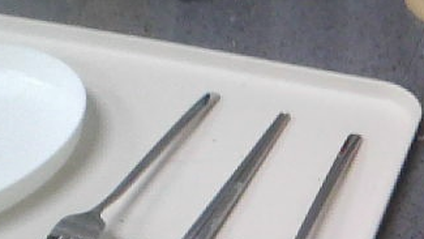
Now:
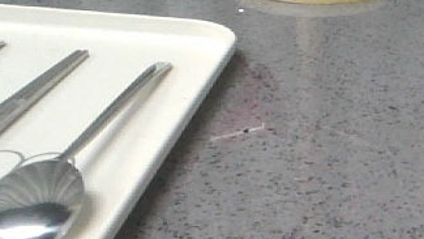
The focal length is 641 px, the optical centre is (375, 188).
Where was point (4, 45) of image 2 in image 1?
[219, 99]
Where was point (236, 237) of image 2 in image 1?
out of view
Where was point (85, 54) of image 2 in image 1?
[287, 117]
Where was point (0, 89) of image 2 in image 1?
[220, 159]
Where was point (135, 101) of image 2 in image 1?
[331, 185]
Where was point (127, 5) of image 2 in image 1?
[319, 40]
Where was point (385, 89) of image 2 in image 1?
out of view
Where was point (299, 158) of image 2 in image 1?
out of view
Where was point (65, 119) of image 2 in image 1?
[275, 206]
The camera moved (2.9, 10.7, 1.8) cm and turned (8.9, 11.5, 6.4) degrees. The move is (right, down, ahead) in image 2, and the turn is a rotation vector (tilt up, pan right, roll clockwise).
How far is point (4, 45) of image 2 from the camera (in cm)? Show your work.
Same point in image 1: (219, 99)
Lens distortion: too large to triangulate
Estimated depth: about 38.9 cm
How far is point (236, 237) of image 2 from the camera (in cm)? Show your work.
Same point in image 1: out of view, so can't triangulate
Estimated depth: about 24.5 cm
